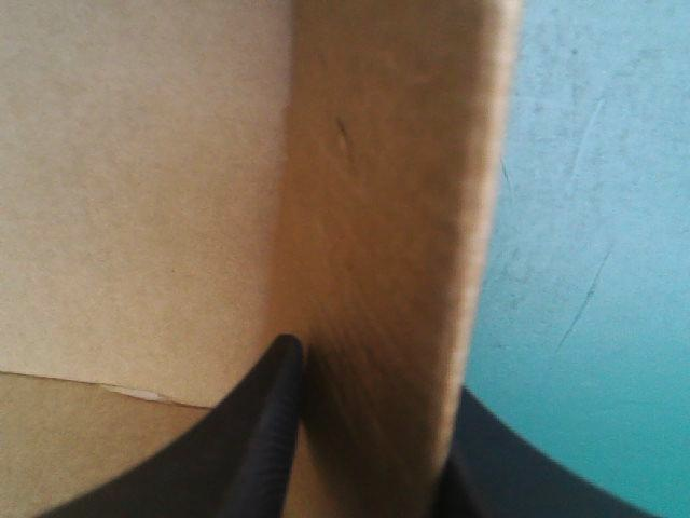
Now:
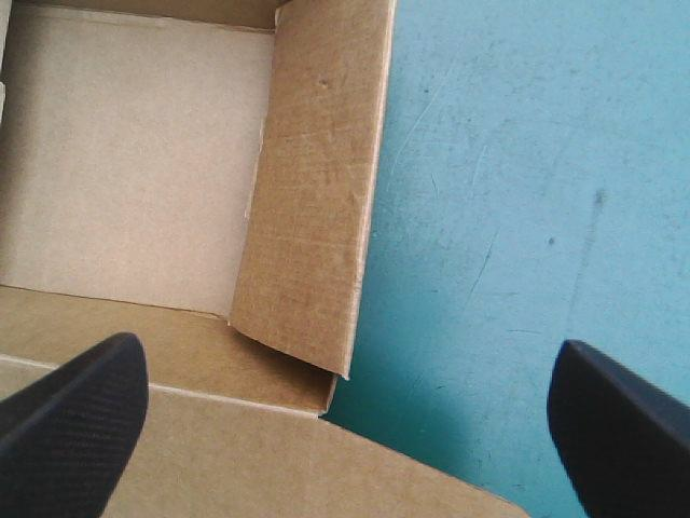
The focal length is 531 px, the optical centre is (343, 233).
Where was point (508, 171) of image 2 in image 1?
[638, 146]
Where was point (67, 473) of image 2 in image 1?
on the gripper
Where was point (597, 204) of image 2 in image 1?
out of view
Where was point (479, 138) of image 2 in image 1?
[590, 88]
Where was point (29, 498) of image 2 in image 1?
on the gripper
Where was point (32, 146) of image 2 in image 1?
out of view
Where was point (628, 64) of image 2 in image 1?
out of view
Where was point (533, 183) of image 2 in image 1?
[679, 168]
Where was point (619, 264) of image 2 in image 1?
out of view
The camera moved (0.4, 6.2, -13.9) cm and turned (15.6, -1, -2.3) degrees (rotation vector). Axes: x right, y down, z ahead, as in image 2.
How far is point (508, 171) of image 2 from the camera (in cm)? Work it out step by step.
In image 1: (638, 146)
Lens distortion: small
Without the rotation = (638, 146) rotated by (-15.6, 1, 2.3) degrees = (649, 304)
Parallax in x = 649 - 508 = 141 px
Pixels from centre = 649 - 343 = 306 px
Depth = (focal length * move right - pixels from centre * move ahead) / parallax = (531 * 0.4 - 306 * (-13.9)) / 141 = (212.4 - (-4253.4)) / 141 = 4465.8 / 141 = 31.7 cm
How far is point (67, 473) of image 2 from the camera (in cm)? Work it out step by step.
In image 1: it moves with the camera, so can't triangulate
Depth by eye ≈ 9.1 cm
